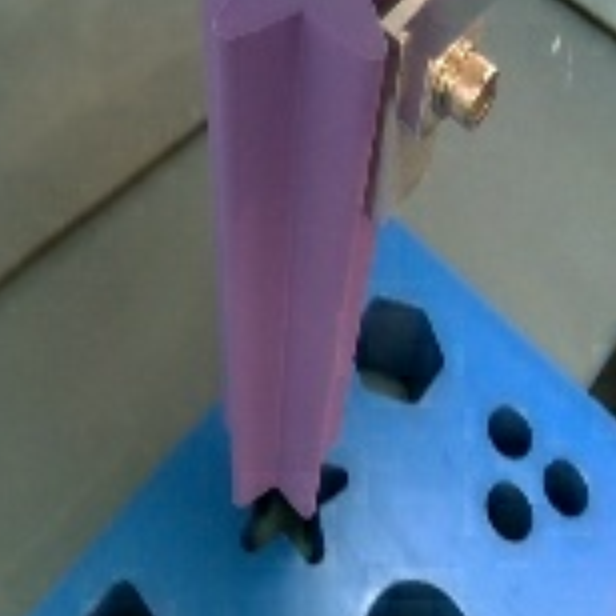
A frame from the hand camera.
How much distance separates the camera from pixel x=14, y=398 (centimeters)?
30.4 cm
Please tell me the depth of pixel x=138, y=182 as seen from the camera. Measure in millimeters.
372 mm
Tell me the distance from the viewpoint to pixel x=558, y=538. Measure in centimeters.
24.6 cm
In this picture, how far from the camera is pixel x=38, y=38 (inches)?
12.9 in
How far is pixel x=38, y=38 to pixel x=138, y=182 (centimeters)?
8.1 cm
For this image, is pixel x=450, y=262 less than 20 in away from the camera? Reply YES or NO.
YES
